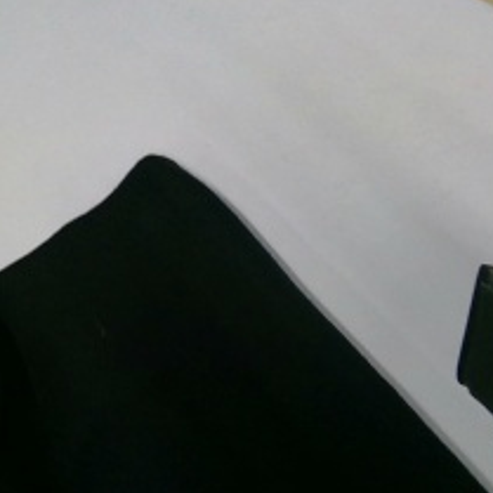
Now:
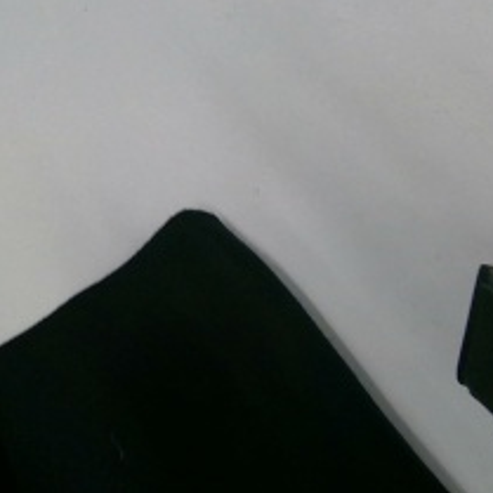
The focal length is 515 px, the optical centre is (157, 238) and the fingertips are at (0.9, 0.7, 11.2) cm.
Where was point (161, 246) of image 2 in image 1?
[133, 186]
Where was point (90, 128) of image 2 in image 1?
[75, 106]
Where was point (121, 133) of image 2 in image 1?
[100, 107]
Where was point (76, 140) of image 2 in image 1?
[64, 115]
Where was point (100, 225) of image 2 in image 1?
[82, 177]
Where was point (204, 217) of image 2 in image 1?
[166, 163]
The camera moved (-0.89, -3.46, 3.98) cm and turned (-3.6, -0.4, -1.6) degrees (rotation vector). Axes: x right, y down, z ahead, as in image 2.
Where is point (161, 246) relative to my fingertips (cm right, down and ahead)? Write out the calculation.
In image 1: (133, 186)
Lens distortion: small
Corrected for the turn = (133, 186) rotated by (3.6, 0.4, 1.6) degrees = (138, 152)
Shift in y = 152 − 246 = -94 px
Pixels from centre = 152 − 238 = -86 px
Depth = (focal length × move down − pixels from centre × move ahead) / shift = (515 × (-3.46) − (-86) × 3.98) / (-94) = (-1781.9 − (-342.28)) / (-94) = -1439.62 / (-94) = 15.3 cm
Right of the camera = (x − centre x) × depth / focal length = (161 − 157) × 15.3 / 515 = 0.1 cm
Down from the camera = (y − centre y) × depth / focal length = (246 − 238) × 15.3 / 515 = 0.2 cm
From the fingertips = (right, down, depth) − fingertips = (0.1, 0.2, 15.3) − (0.9, 0.7, 11.2) = (-0.8, -0.5, 4.1) cm
Would closing now pinch that exact spot? no
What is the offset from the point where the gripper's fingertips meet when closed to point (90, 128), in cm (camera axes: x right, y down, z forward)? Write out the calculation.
In image 1: (75, 106)
Lens distortion: small
Corrected for the turn = (75, 106) rotated by (3.6, 0.4, 1.6) degrees = (81, 69)
Shift in y = 69 − 128 = -59 px
Pixels from centre = 69 − 238 = -169 px
Depth = (focal length × move down − pixels from centre × move ahead) / shift = (515 × (-3.46) − (-169) × 3.98) / (-59) = (-1781.9 − (-672.62)) / (-59) = -1109.28 / (-59) = 18.8 cm
Right of the camera = (x − centre x) × depth / focal length = (90 − 157) × 18.8 / 515 = -2.4 cm
Down from the camera = (y − centre y) × depth / focal length = (128 − 238) × 18.8 / 515 = -4.0 cm
From the fingertips = (right, down, depth) − fingertips = (-2.4, -4.0, 18.8) − (0.9, 0.7, 11.2) = (-3.3, -4.7, 7.6) cm
Would closing now pinch that exact spot? no
